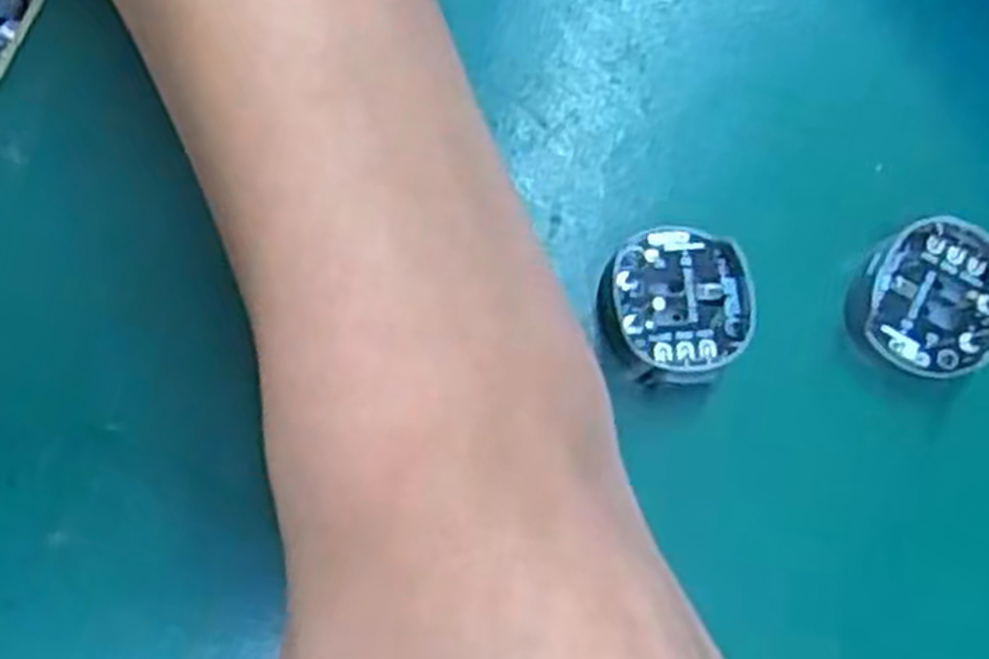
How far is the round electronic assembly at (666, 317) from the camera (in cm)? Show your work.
Opposite edges: (595, 307), (755, 307)
Physical size ≈ 2.9 cm
Size in the image = 755 - 595 = 160 px
Focal length ≈ 1090 px
Depth = focal length × physical size / size in the image = 1090 × 2.9 / 160 = 19.8 cm
